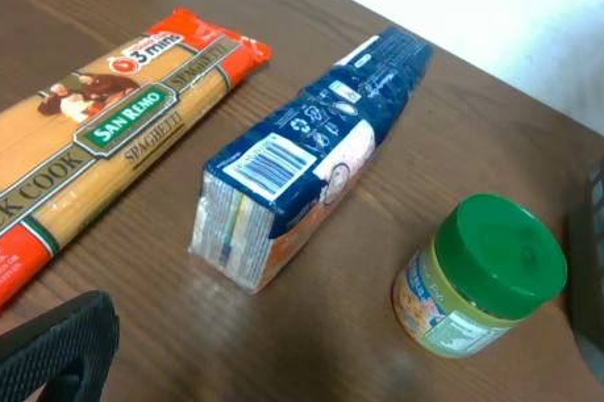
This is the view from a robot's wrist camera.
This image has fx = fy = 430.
(1) How much distance separates the camera from the green-lidded jar?
Solution: 21.5cm.
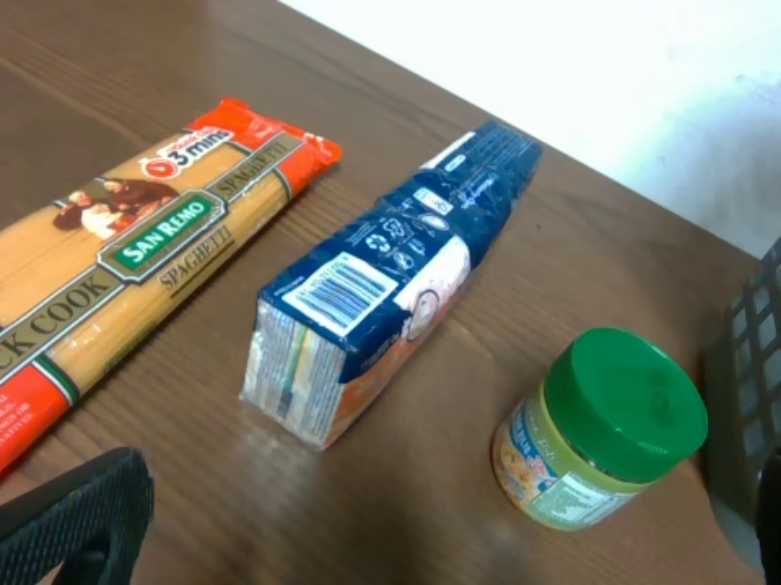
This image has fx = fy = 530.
(2) How much distance separates the camera from the green-lidded jar?
Solution: 21.5cm.
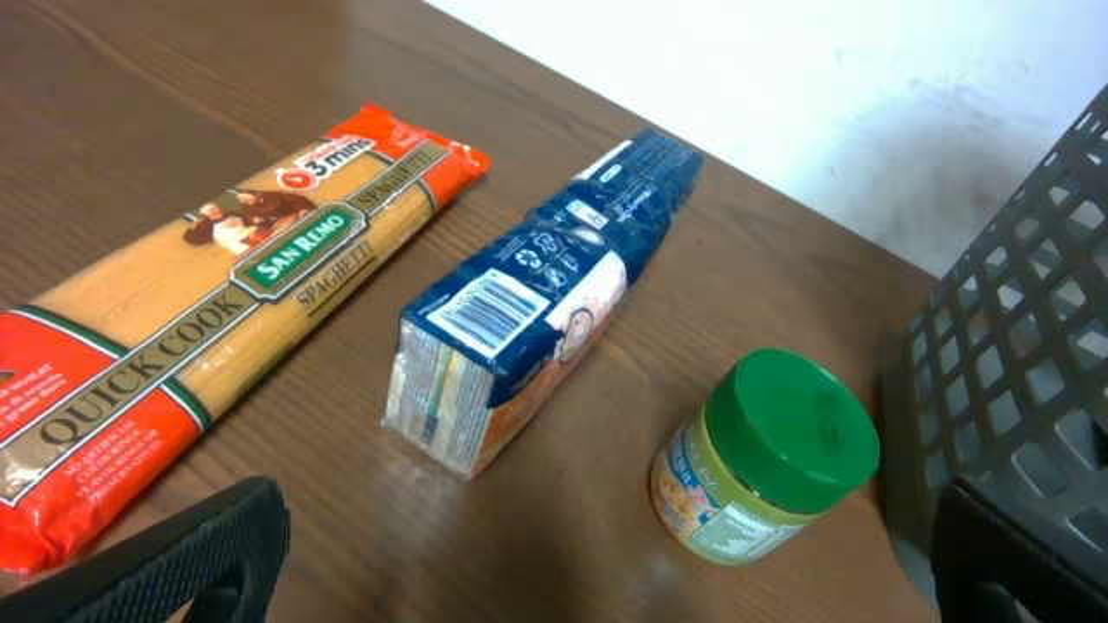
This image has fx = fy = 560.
(3) How much distance separates the camera from the jar?
Solution: 21.5cm.
